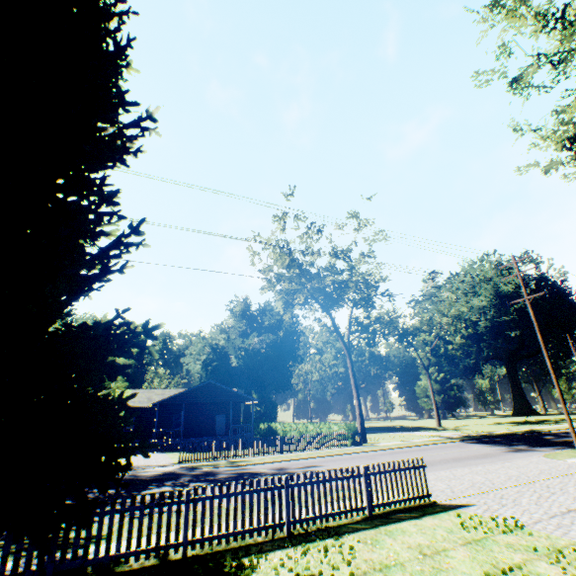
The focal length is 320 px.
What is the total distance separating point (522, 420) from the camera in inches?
2120

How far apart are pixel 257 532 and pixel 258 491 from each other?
2.82 feet

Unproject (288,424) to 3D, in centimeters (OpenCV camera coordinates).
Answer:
(6, 1588, 3636)

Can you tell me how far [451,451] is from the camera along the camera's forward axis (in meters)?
21.1

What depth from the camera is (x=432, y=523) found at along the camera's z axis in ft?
26.6

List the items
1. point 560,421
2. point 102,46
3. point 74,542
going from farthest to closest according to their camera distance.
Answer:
1. point 560,421
2. point 102,46
3. point 74,542

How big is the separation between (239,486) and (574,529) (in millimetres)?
11137

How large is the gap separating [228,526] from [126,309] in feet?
18.4

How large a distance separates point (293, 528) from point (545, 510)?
6.98m

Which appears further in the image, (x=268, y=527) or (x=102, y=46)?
(x=102, y=46)

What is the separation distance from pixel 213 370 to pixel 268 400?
1498 centimetres

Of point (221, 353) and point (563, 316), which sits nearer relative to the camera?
point (221, 353)

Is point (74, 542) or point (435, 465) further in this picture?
point (435, 465)

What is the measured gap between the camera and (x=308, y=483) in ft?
27.7

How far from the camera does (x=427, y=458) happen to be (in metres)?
18.2

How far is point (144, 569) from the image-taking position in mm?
6290

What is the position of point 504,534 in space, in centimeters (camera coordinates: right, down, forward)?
(492, 565, 715)

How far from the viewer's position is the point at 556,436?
26854 millimetres

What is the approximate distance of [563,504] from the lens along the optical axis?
29.8 ft

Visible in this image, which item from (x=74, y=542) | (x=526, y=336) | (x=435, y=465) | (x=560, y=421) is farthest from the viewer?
(x=526, y=336)

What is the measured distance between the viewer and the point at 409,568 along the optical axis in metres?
5.84

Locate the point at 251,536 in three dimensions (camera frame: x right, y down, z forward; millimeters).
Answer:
(-892, 6012, 7496)

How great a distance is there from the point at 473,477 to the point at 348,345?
2019cm
